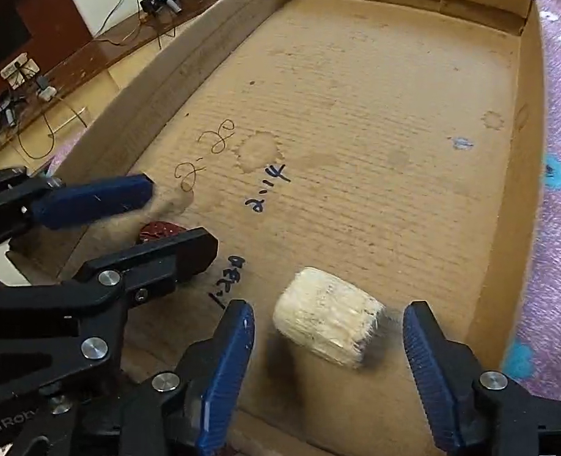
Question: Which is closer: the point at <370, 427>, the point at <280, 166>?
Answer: the point at <370, 427>

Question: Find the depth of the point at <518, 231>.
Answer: roughly 119 mm

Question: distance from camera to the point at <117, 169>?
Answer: roughly 201 mm

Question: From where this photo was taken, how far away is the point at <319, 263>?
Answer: roughly 153 mm

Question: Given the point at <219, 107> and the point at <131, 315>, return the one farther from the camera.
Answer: the point at <219, 107>

